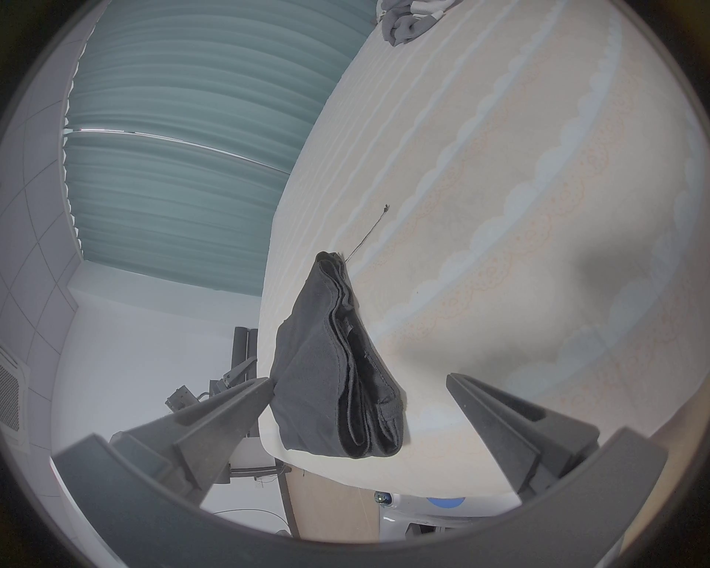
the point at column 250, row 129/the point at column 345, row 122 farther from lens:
The point at column 250, row 129.
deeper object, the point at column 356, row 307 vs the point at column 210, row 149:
The point at column 210, row 149.
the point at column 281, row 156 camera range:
1265 millimeters.
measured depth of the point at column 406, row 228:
154 millimeters.
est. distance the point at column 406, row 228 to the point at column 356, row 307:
90 millimeters.
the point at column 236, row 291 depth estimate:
2230 millimeters.
